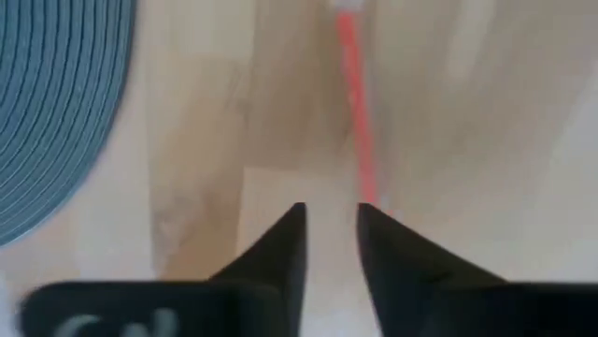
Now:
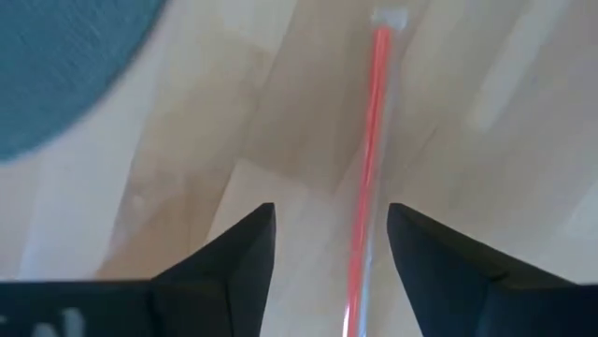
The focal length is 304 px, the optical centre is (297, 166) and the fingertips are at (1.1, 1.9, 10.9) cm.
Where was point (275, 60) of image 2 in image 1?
[251, 69]
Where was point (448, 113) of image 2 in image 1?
[426, 72]
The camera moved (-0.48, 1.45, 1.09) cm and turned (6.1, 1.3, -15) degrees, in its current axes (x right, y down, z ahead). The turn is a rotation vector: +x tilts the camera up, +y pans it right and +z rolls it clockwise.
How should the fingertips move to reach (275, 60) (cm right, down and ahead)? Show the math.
In image 1: (251, 69)
Lens distortion: small
With the camera's turn undone = (251, 69) rotated by (-6.1, -1.3, 15) degrees = (267, 94)
Parallax in y = 94 − 60 = 34 px
Pixels from centre = 94 − 166 = -72 px
Depth = (focal length × move down − pixels from centre × move ahead) / parallax = (304 × 1.45 − (-72) × 1.09) / 34 = (440.8 − (-78.48)) / 34 = 519.28 / 34 = 15.3 cm
Right of the camera = (x − centre x) × depth / focal length = (275 − 297) × 15.3 / 304 = -1.1 cm
Down from the camera = (y − centre y) × depth / focal length = (60 − 166) × 15.3 / 304 = -5.3 cm
Offset = (right, down, depth) − fingertips = (-1.1, -5.3, 15.3) − (1.1, 1.9, 10.9) = (-2.2, -7.2, 4.4) cm
Is that point where the fingertips would close? no
